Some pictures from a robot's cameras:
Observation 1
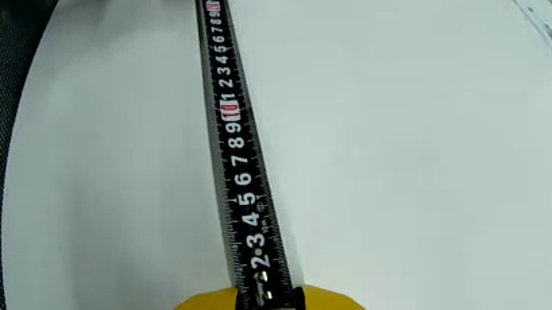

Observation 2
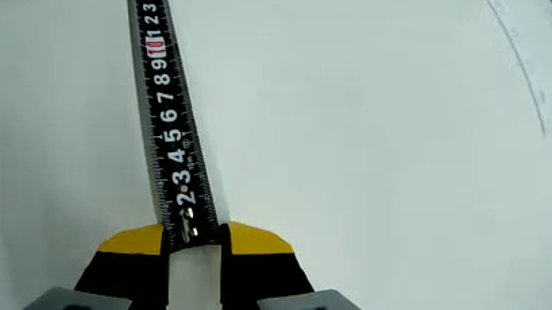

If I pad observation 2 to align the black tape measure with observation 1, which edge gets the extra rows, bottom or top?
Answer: top
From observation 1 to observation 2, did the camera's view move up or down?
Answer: down
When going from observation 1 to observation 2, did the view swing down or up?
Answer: down
